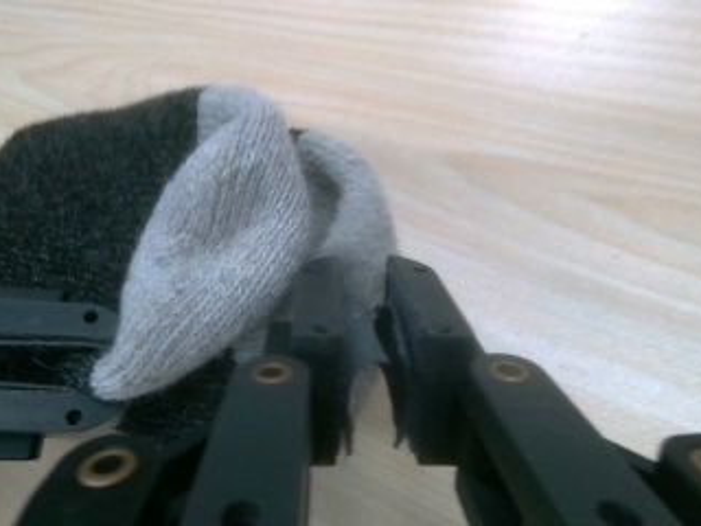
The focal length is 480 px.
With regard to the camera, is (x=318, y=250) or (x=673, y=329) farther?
(x=673, y=329)

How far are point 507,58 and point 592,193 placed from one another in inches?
2.49

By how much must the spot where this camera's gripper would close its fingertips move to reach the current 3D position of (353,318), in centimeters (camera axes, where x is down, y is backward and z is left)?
(0.5, 1.8, 0.0)

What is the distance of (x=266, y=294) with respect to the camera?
0.094 m

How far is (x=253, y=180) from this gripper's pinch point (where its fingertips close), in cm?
3.5

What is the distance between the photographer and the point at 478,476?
0.226 ft

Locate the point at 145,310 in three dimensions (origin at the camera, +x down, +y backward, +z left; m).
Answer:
(0.012, -0.114, 0.050)

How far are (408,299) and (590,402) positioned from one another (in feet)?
0.271

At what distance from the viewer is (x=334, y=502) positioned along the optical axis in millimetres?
141

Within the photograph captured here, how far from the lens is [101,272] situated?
0.135 meters

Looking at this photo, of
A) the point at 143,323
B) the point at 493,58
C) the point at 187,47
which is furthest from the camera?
the point at 187,47

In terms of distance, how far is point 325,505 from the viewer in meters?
0.141

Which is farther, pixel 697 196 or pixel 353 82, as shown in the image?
pixel 353 82

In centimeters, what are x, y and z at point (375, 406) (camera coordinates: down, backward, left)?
(4.4, -14.7, -0.7)

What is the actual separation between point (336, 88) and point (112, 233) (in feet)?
0.350

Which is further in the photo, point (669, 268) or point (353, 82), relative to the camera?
point (353, 82)

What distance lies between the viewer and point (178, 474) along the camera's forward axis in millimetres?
59

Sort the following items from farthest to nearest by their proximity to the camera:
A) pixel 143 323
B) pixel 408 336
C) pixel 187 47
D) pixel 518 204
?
1. pixel 187 47
2. pixel 518 204
3. pixel 143 323
4. pixel 408 336

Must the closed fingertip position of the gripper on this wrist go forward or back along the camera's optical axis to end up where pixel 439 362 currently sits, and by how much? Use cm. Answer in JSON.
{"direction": "back", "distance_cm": 3.7}

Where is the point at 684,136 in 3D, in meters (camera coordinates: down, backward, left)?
(-0.040, -0.158, -0.106)

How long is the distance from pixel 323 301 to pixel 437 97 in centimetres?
12.8

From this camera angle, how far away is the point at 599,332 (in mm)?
143

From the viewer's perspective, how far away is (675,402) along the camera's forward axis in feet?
0.438

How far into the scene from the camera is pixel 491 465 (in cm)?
6.4

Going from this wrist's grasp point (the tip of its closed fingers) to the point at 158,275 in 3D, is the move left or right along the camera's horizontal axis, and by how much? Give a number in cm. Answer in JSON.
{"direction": "left", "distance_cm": 4.8}

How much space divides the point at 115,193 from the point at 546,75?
0.508 feet
